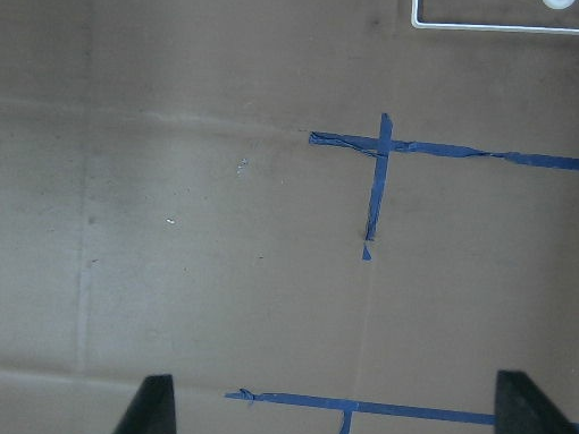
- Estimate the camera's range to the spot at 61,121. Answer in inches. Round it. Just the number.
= 18
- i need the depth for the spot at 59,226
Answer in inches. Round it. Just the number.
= 18
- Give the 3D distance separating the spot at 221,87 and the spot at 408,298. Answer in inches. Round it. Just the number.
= 10
